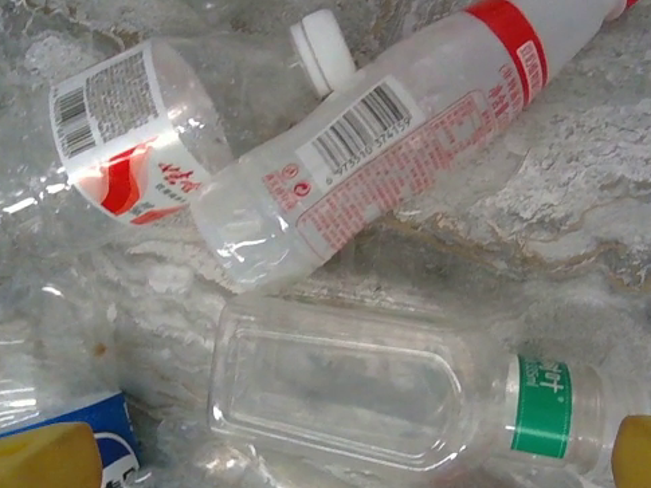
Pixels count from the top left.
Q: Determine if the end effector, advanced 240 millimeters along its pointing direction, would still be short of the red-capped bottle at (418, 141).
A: no
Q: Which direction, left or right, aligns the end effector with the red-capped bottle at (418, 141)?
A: right
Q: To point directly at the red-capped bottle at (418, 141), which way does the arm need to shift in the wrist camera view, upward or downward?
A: up
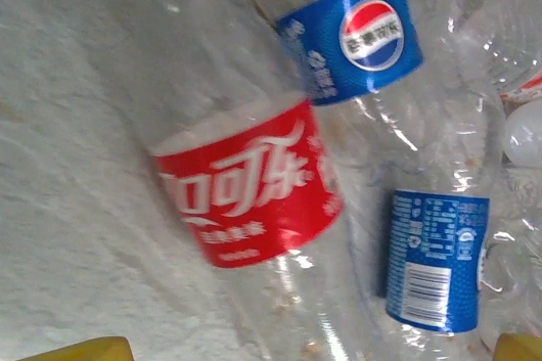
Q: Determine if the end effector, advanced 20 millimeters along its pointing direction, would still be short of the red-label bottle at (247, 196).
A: yes
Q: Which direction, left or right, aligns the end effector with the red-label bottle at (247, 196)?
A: left
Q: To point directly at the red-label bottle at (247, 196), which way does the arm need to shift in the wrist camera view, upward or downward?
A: up
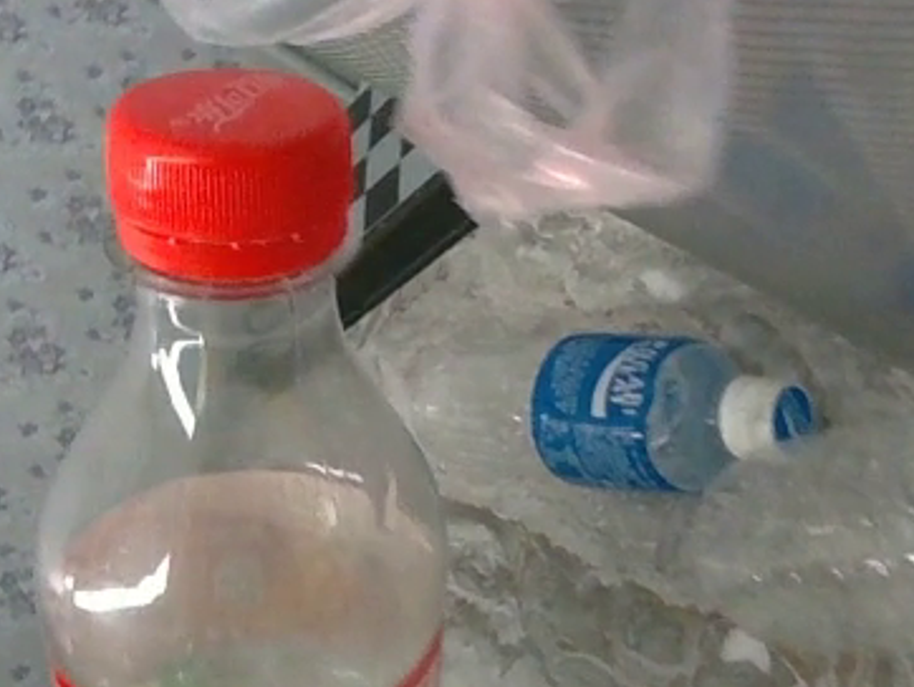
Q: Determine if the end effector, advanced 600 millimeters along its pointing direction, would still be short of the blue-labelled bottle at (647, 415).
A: no
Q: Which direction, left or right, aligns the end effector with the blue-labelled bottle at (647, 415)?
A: right
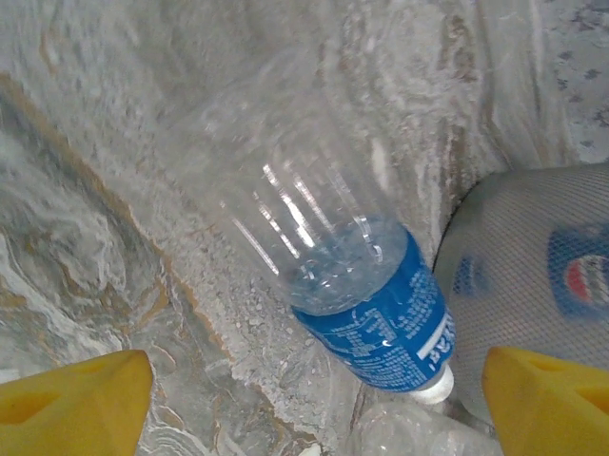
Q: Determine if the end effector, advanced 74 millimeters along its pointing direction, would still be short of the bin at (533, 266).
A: yes
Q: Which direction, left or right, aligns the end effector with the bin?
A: right
